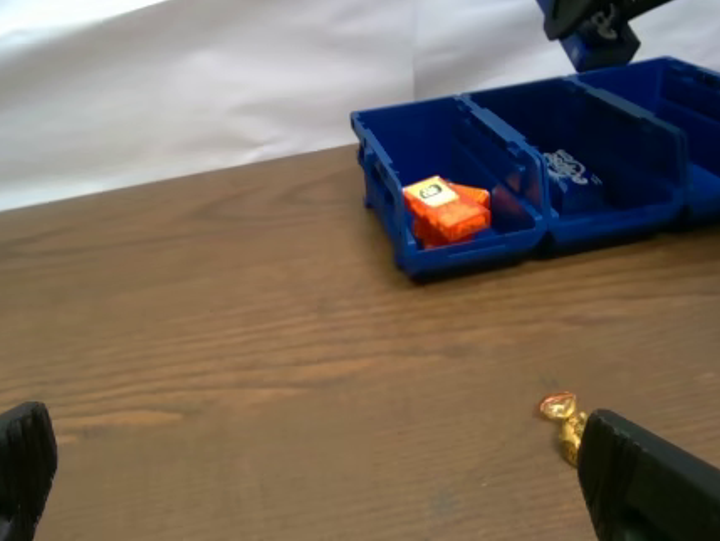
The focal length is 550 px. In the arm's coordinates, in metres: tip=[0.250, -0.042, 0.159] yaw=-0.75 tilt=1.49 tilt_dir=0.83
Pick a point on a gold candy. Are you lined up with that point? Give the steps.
Gold candy: at (558, 407)
Spot straight below the gripper: below the picture
Gap right in the picture ≈ 0.105 m
Gap up in the picture ≈ 0.141 m
Picture right, in the arm's axes = (cos(yaw), sin(yaw)) = (cos(-0.75), sin(-0.75)) = (0.732, -0.682)
Picture up, in the arm's axes = (-sin(yaw), cos(yaw)) = (0.682, 0.732)
Move = gap right × picture right + gap up × picture up = 0.105 × (0.732, -0.682) + 0.141 × (0.682, 0.732) = (0.173, 0.032) m
New position = tip + move = (0.250, -0.042) + (0.173, 0.032) = (0.423, -0.010) m
Length of the move = √(0.173² + 0.032²) = 0.176 m
Lined up (within 0.02 m)? 0.176 ≥ 0.02, so no
